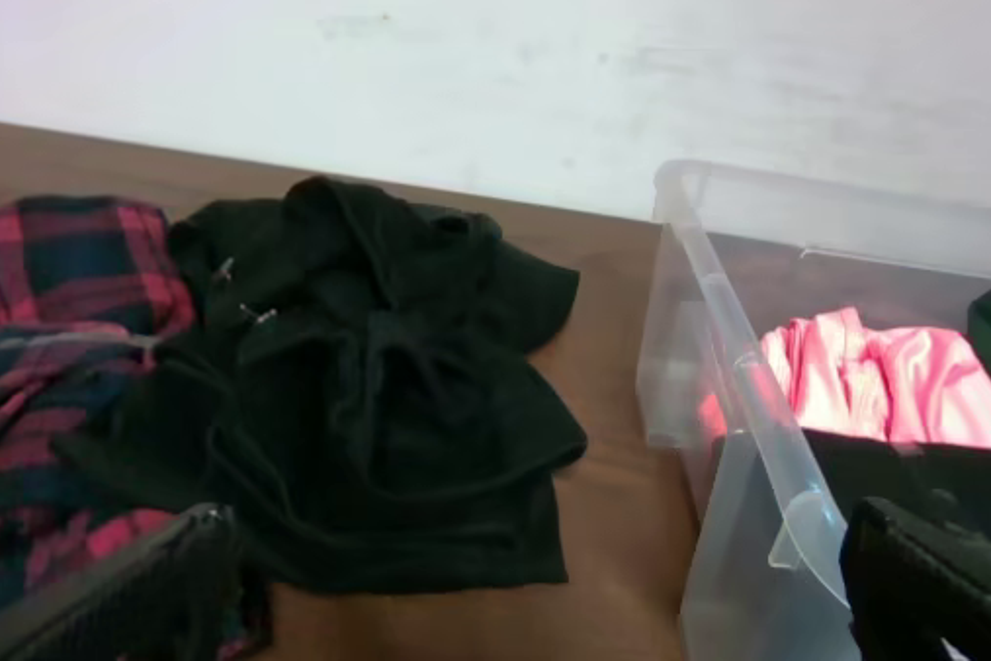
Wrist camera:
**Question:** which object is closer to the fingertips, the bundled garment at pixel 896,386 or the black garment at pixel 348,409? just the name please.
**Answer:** The black garment

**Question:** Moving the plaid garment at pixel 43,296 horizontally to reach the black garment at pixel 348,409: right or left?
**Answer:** Right

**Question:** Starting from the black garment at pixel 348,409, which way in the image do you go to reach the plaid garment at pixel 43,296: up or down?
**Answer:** Up

